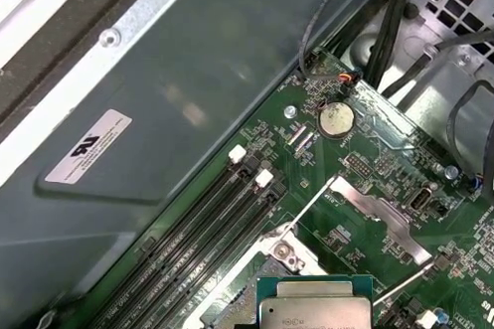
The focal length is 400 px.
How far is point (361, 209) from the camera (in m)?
0.229
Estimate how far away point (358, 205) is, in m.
0.226
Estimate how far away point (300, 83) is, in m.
0.238
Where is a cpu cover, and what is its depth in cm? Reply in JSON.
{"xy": [378, 214], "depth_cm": 22.7}
